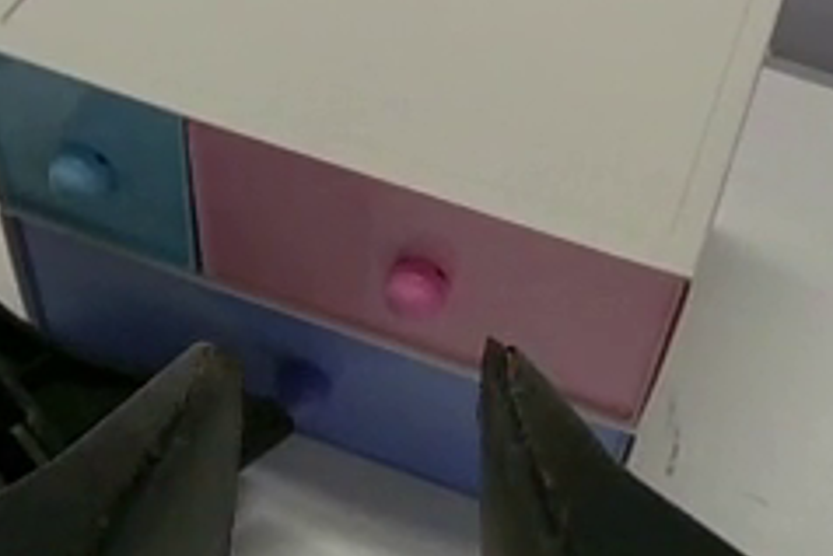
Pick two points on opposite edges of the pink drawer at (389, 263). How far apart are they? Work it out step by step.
Actual size ≈ 14.8 cm
Endpoints: (196, 201), (659, 351)
Size in the image = sqrt((659 - 196)^2 + (351 - 201)^2) = 487 px
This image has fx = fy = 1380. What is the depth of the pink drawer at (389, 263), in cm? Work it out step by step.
Depth = focal length * actual size / size in the image = 1380 * 14.8 / 487 = 41.9 cm
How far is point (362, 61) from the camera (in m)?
0.416
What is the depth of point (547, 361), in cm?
42.4
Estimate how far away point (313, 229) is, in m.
0.416
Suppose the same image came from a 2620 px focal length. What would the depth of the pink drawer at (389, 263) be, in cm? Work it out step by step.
Depth = focal length * actual size / size in the image = 2620 * 14.8 / 487 = 79.6 cm
